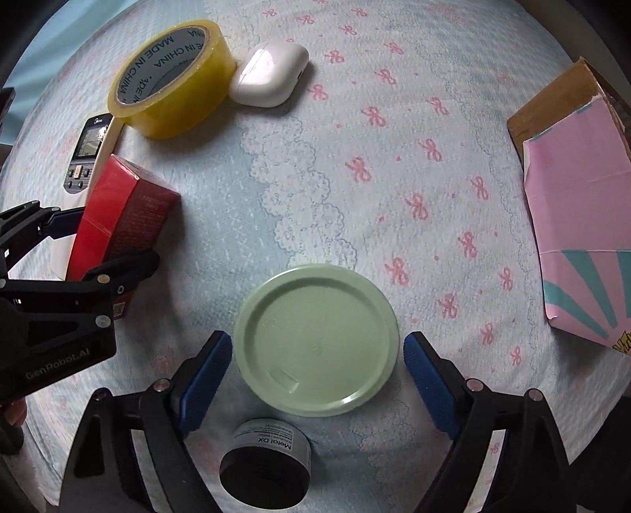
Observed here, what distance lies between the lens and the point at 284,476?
0.298ft

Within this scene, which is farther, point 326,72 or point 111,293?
point 326,72

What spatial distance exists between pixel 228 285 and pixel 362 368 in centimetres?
8.5

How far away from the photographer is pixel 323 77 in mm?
122

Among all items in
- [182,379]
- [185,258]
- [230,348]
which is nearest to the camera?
[182,379]

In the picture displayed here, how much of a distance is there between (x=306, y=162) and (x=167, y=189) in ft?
0.28

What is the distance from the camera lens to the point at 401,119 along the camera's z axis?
12.1 cm

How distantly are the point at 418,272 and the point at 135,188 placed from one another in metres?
0.16

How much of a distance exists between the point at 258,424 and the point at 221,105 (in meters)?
0.21

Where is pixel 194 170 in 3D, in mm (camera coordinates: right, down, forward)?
(-77, -63, 130)

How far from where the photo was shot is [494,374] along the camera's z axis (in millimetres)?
125

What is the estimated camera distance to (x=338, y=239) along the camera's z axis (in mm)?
129

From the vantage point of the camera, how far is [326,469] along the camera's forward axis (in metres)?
0.13

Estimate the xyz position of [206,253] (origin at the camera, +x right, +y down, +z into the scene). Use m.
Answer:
(-0.064, -0.010, 0.131)

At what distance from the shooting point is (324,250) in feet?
0.42

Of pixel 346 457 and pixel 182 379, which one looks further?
pixel 346 457

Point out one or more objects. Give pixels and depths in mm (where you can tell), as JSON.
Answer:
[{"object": "bedspread", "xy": [394, 138], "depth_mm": 122}, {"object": "pale green jar", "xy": [315, 339], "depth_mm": 93}, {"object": "pink cardboard box", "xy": [580, 229]}, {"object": "small black jar", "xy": [266, 465], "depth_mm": 93}]

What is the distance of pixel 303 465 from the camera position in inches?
4.11
